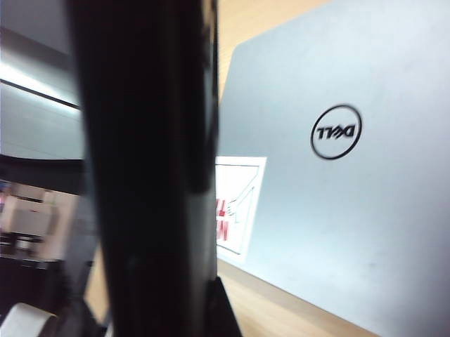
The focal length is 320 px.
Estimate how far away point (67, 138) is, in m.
3.92
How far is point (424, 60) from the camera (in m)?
0.18
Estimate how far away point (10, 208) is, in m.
3.11
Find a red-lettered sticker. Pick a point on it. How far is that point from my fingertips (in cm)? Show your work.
Where the fingertips would meet: pixel (199, 291), depth ~ 9.6 cm
Red-lettered sticker: pixel (236, 204), depth ~ 28.7 cm
Ahead = object depth - fingertip depth = 28.7 - 9.6 = 19.1 cm
Right of the fingertips ~ 1.6 cm
Down from the fingertips ~ -0.4 cm
Straight-line distance = sqrt(ahead**2 + right**2 + down**2) = sqrt(19.1**2 + 1.6**2 + (-0.4)**2) = 19.2 cm
